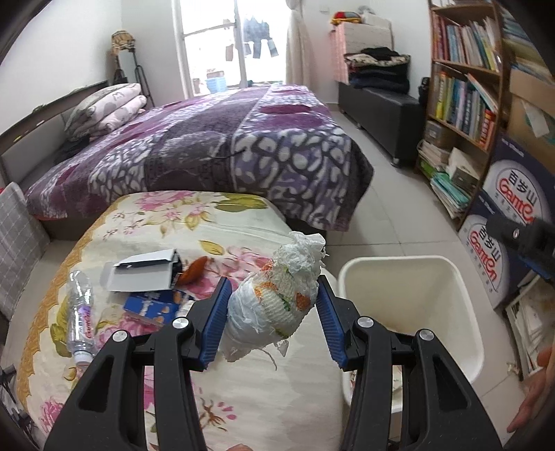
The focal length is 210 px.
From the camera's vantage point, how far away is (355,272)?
0.967 feet

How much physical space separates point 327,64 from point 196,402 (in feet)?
8.539

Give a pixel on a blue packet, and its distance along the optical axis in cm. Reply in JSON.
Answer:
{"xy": [153, 307], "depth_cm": 24.4}

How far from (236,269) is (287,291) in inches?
8.66

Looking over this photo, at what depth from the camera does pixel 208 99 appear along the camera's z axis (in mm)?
1204

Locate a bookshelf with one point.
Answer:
[461, 80]

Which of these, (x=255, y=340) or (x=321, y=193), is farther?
(x=321, y=193)

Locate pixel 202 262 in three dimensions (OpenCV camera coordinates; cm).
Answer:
(-10.5, 4.9, 30.2)

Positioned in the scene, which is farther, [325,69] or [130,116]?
[325,69]

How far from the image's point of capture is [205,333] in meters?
0.072

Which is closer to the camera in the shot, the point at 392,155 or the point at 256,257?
the point at 256,257

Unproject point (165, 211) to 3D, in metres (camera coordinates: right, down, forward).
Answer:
(-0.233, -0.039, 0.419)

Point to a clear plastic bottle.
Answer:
(80, 312)

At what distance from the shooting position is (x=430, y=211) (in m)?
0.758

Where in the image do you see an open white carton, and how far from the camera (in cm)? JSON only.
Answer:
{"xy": [146, 271], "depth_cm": 26.8}

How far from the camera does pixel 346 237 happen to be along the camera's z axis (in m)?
0.693

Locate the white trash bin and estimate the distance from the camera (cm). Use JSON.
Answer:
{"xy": [413, 274], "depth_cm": 29.7}

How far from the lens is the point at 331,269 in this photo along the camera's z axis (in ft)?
1.984

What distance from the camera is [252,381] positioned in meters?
0.192

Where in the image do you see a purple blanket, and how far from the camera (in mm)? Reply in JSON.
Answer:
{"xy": [215, 146], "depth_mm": 471}

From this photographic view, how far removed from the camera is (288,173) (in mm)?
462

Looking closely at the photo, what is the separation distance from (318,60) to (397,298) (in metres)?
2.381

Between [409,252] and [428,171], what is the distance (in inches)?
21.72
